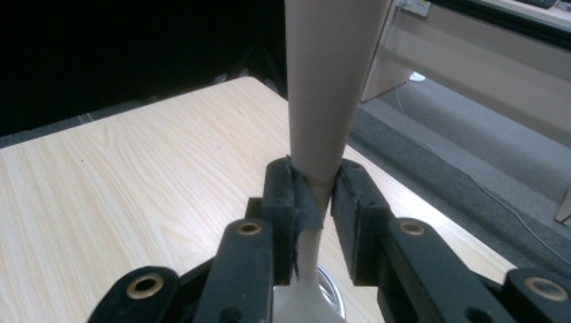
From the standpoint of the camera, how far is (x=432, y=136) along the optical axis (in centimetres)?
186.4

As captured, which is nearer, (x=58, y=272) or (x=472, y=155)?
(x=58, y=272)

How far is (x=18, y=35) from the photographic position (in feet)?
2.132

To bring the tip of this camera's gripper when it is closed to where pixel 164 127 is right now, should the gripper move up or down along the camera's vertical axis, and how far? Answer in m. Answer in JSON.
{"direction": "up", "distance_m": 0.070}

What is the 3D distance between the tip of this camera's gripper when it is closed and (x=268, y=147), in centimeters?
42.9

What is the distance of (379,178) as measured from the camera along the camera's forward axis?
0.516m

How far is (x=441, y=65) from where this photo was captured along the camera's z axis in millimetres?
1576

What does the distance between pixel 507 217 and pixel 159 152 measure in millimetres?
1649

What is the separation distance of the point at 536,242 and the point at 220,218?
1.598 metres

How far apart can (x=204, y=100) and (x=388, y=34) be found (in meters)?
1.461

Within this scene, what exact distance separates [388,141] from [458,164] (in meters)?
0.415

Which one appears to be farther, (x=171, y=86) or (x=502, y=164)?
(x=502, y=164)

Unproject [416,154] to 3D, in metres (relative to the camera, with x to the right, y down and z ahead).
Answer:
(0.774, -0.042, 1.715)

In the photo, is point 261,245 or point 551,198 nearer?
point 261,245

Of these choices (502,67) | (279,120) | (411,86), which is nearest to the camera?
(279,120)

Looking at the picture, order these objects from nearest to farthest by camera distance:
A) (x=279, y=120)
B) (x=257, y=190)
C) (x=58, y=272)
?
(x=58, y=272), (x=257, y=190), (x=279, y=120)

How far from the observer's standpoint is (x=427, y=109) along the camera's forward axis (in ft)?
6.846

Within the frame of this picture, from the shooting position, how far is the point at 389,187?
0.503m

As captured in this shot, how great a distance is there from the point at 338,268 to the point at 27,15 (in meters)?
0.829

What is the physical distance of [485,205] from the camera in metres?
1.488

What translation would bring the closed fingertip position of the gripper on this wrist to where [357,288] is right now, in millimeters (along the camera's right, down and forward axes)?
(83, 155, 258)

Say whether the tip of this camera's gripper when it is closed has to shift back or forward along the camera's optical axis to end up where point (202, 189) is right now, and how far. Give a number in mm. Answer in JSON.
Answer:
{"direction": "forward", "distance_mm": 338}

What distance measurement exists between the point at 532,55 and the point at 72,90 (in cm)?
176.4

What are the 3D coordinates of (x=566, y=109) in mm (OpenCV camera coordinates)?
(1248, -229, 1291)

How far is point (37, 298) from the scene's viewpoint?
0.320 m

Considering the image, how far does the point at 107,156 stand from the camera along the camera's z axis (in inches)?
18.66

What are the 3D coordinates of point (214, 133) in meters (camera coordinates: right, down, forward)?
(-0.131, -0.051, 0.546)
